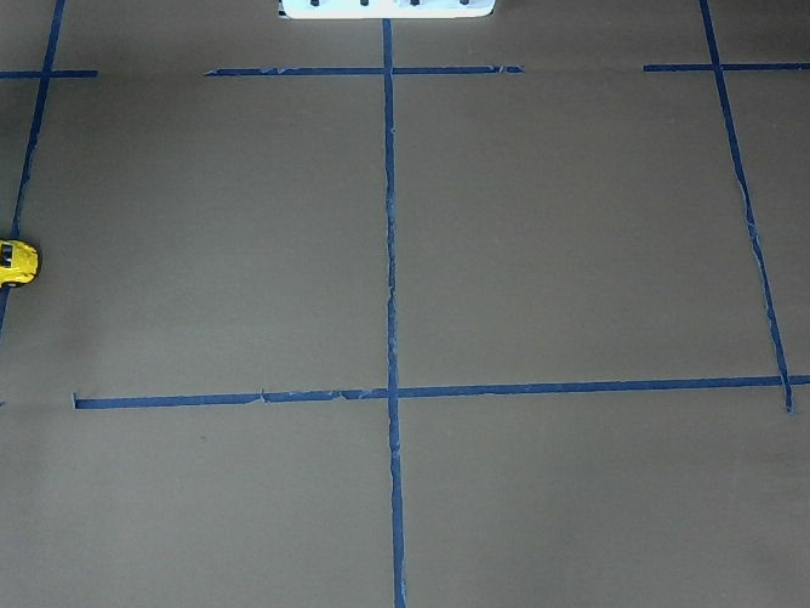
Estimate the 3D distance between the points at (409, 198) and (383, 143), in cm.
8.0
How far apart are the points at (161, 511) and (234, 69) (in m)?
0.51
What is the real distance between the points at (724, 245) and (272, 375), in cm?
50.5
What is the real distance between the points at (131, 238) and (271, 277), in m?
0.15
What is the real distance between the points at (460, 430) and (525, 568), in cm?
14.2
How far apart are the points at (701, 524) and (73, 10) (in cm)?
91.7
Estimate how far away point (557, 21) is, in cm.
103.5
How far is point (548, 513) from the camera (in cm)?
79.1
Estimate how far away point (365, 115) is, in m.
0.96
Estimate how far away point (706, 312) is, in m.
0.88
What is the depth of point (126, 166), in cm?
92.6
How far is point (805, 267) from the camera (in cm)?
91.5
